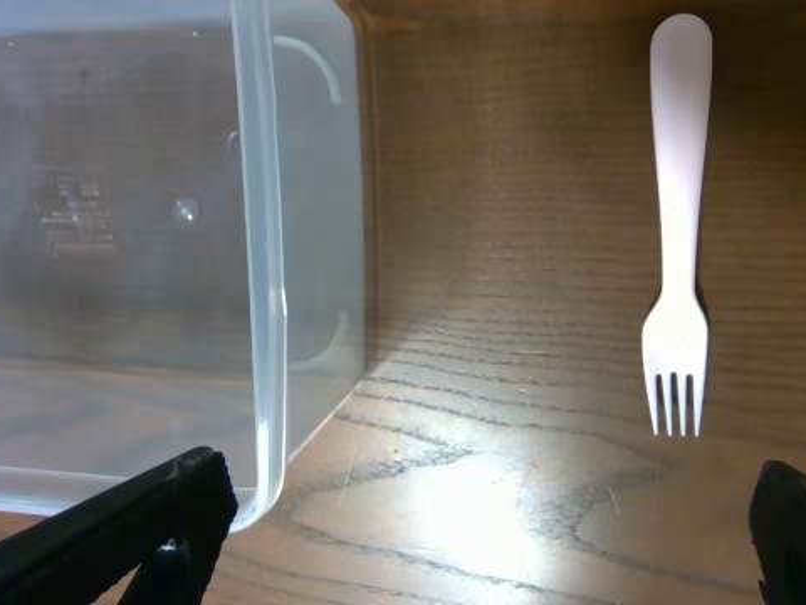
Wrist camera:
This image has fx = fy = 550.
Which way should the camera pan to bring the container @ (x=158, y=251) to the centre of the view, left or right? left
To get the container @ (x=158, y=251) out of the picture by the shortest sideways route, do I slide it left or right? left
